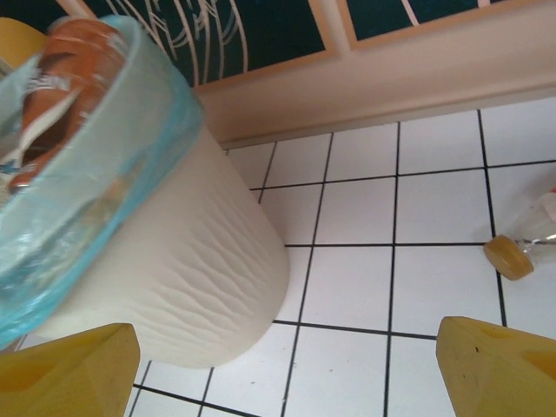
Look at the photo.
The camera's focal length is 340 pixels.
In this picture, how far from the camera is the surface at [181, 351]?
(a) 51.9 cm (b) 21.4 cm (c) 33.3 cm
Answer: c
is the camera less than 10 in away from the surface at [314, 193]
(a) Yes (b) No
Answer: b
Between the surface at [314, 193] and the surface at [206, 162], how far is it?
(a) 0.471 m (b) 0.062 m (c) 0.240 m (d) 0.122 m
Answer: c
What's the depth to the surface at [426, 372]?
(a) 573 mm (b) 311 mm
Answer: b
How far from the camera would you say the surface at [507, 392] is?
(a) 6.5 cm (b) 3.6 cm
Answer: a
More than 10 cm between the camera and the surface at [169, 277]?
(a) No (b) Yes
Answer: b
